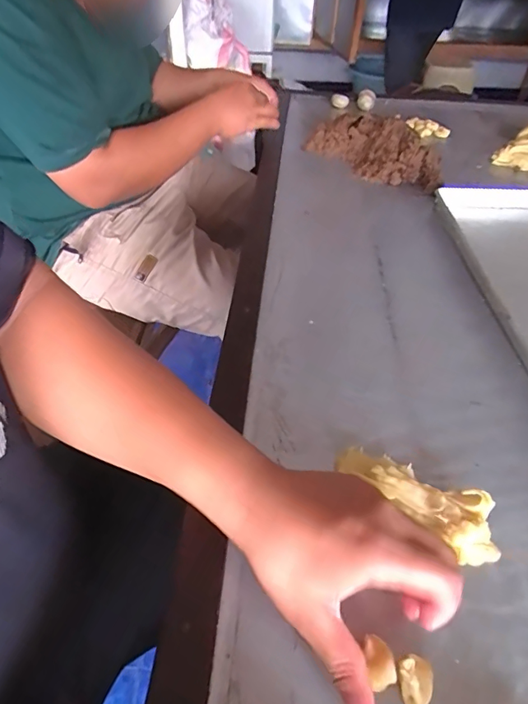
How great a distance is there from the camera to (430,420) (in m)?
0.416

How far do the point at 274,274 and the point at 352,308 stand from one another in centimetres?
12.0

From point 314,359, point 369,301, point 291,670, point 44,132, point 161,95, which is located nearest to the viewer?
point 291,670

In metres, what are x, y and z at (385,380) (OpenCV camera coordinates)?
(0.124, 0.029, 0.449)

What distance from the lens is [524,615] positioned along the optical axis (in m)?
0.301

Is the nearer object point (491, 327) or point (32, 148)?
point (491, 327)

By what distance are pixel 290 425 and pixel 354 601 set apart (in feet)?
0.508

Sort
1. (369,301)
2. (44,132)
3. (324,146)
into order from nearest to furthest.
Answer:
(369,301) → (44,132) → (324,146)

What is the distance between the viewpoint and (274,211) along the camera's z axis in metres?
0.681

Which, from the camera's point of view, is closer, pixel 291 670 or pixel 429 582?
pixel 429 582

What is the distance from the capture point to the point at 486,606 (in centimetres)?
30.5

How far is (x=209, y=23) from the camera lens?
189.7 centimetres

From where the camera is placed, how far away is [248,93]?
0.763 metres

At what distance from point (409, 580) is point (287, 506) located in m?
0.078

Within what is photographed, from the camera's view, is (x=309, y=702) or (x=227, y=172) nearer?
(x=309, y=702)

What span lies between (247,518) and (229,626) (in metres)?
0.078

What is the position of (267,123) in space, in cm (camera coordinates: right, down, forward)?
(0.5, -40.3, 78.1)

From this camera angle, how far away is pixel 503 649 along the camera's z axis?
0.931 ft

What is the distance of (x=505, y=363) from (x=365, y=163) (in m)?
0.491

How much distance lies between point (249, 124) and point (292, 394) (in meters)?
0.581

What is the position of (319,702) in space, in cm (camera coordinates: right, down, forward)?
(3.3, 21.2, 26.8)

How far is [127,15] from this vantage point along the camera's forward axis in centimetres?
68.7

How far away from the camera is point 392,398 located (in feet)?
1.418
